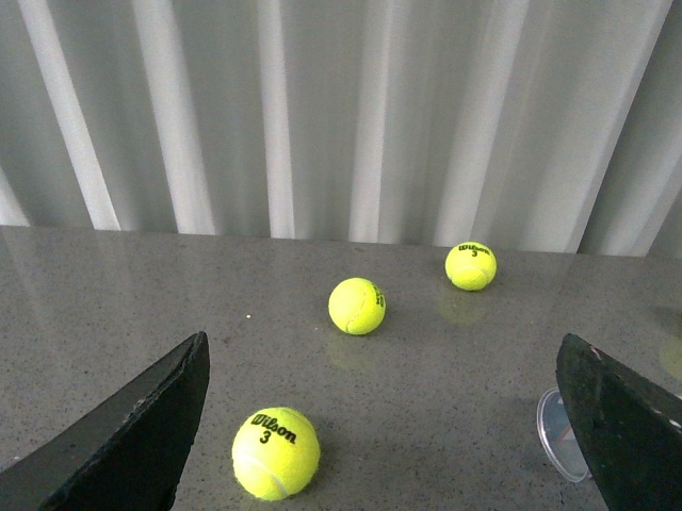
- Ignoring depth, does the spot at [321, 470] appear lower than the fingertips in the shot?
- Yes.
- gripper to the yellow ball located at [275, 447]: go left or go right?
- From what I can see, left.
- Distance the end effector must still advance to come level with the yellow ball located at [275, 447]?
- 12.5 centimeters more.
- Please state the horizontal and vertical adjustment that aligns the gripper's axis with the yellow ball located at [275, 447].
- It's 5.7 centimeters to the left and 20.6 centimeters down in the gripper's frame.
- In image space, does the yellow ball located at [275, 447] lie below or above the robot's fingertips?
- The yellow ball located at [275, 447] appears below the robot's fingertips in the photo.
